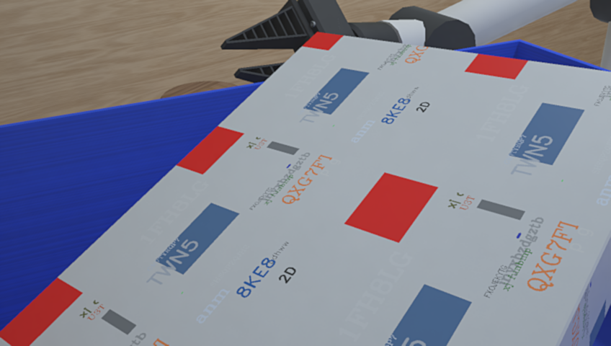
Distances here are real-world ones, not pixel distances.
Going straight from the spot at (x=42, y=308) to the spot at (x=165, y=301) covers 58 millimeters.
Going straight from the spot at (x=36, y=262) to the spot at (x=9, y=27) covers 411 millimeters.
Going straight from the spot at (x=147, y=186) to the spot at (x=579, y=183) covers 281 millimeters.
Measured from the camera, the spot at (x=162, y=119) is 411 millimeters away.
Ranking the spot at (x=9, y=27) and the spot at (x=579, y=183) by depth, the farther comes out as the spot at (x=9, y=27).
